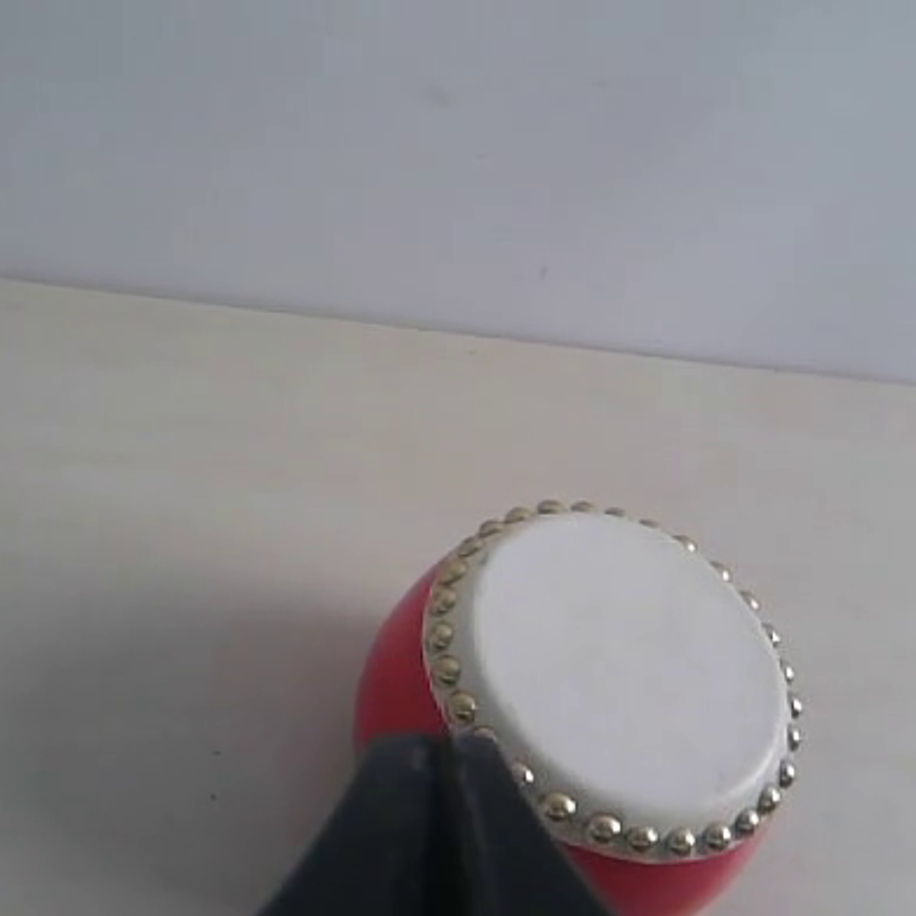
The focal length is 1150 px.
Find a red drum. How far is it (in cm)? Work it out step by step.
Position in the image: (574, 635)
Edge pixels: (425, 575), (773, 811)
Span in the image = sqrt((773 - 425)^2 + (811 - 575)^2) = 420 px
True span ≈ 12.6 cm
Depth = focal length * true span / span in the image = 1150 * 12.6 / 420 = 34.5 cm
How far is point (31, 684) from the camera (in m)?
0.411
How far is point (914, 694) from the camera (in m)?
0.533
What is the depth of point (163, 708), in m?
0.419
